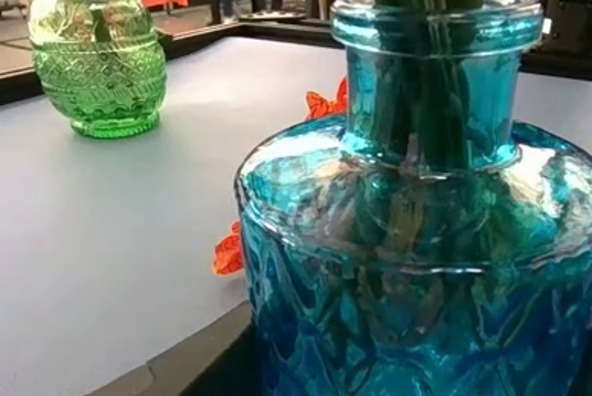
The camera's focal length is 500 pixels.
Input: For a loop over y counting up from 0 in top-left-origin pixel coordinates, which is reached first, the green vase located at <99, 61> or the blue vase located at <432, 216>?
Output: the green vase
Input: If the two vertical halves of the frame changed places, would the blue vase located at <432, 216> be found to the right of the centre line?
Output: no
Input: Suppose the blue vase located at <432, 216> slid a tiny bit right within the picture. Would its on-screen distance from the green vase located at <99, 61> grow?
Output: yes
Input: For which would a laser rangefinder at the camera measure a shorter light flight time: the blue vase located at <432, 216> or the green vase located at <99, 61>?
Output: the blue vase
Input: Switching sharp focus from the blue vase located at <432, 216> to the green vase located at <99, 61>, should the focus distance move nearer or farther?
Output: farther
